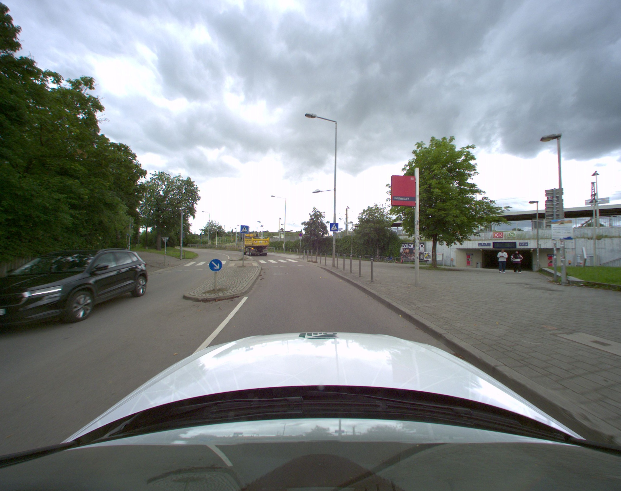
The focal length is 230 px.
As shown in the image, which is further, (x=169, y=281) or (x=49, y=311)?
(x=169, y=281)

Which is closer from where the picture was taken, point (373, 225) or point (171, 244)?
point (373, 225)

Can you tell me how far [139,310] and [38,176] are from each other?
7826 millimetres

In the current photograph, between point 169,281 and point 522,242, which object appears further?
point 522,242

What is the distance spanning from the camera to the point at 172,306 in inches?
241

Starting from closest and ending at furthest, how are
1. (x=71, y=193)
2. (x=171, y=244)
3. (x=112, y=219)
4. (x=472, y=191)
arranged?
(x=71, y=193), (x=112, y=219), (x=472, y=191), (x=171, y=244)

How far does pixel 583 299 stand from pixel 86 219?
1961 cm

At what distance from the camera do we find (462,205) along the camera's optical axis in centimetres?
1677

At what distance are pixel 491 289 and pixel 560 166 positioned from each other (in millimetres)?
6612

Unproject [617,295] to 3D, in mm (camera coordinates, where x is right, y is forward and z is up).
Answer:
(8544, 6560, -1445)

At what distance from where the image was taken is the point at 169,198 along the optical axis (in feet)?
130

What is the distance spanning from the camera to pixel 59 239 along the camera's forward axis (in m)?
10.6

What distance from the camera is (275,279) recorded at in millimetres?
10874

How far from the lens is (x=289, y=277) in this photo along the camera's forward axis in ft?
37.4

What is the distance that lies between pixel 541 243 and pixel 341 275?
27819mm

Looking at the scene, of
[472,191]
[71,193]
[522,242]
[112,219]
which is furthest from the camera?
[522,242]

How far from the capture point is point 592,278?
926 centimetres

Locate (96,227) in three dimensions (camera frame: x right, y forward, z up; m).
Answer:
(-12.79, 13.59, 0.94)

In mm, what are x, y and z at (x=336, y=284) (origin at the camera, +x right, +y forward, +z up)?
(862, 9153, -1572)

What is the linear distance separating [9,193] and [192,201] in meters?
38.4

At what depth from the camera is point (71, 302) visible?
5.20m

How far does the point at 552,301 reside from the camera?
5634mm

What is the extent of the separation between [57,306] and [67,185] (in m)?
6.65
